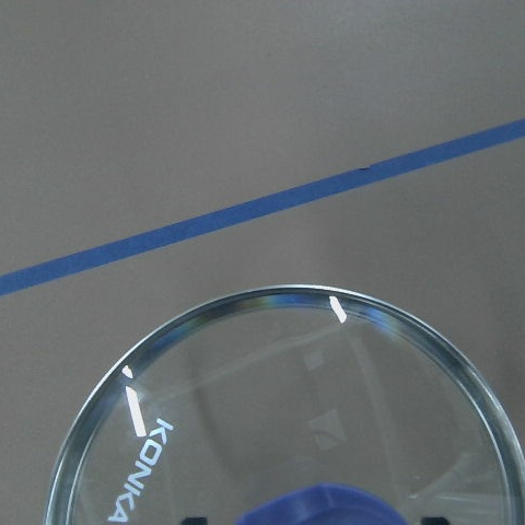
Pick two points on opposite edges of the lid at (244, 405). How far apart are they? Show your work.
Physical span: about 17.3 cm
Endpoints: (84, 405), (499, 405)
Apparent span = 499 - 84 = 415 px
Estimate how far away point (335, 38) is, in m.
0.287
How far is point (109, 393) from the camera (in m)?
0.210
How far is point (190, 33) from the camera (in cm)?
28.2
